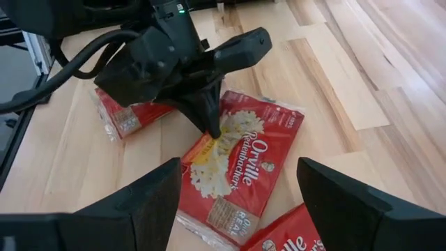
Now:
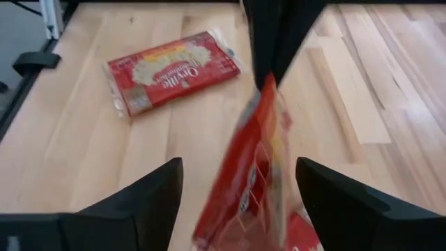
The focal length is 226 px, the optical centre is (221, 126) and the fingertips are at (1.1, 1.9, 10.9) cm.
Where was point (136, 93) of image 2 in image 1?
[125, 115]
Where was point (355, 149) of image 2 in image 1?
[352, 137]
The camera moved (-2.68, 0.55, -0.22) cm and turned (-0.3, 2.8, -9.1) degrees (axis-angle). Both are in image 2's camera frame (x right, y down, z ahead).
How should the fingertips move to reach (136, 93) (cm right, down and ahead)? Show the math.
Match in image 1: (125, 115)
Lens distortion: small
Without the rotation = (125, 115) rotated by (0.3, -2.8, 9.1) degrees = (115, 97)
Disparity in x = 115 - 136 = -21 px
Pixels from centre = 115 - 221 = -106 px
Depth = (focal length * move right - pixels from centre * move ahead) / disparity = (226 * (-2.68) - (-106) * (-0.22)) / (-21) = (-605.68 - 23.32) / (-21) = -629 / (-21) = 30.0 cm
Right of the camera = (x - centre x) * depth / focal length = (136 - 221) * 30.0 / 226 = -11.3 cm
Down from the camera = (y - centre y) * depth / focal length = (93 - 126) * 30.0 / 226 = -4.4 cm
From the fingertips = (right, down, depth) - fingertips = (-11.3, -4.4, 30.0) - (1.1, 1.9, 10.9) = (-12.4, -6.3, 19.1) cm
If I closed now, would that point be between the fingertips? no
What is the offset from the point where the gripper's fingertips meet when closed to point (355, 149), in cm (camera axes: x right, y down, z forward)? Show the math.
Match in image 1: (352, 137)
Lens distortion: small
Without the rotation = (352, 137) rotated by (0.3, -2.8, 9.1) degrees = (334, 155)
Disparity in x = 334 - 355 = -21 px
Pixels from centre = 334 - 221 = 113 px
Depth = (focal length * move right - pixels from centre * move ahead) / disparity = (226 * (-2.68) - 113 * (-0.22)) / (-21) = (-605.68 - (-24.86)) / (-21) = -580.82 / (-21) = 27.7 cm
Right of the camera ~ 16.6 cm
Down from the camera ~ 2.8 cm
From the fingertips = (right, down, depth) - fingertips = (16.6, 2.8, 27.7) - (1.1, 1.9, 10.9) = (15.5, 0.9, 16.8) cm
If I closed now, would that point be between the fingertips? no
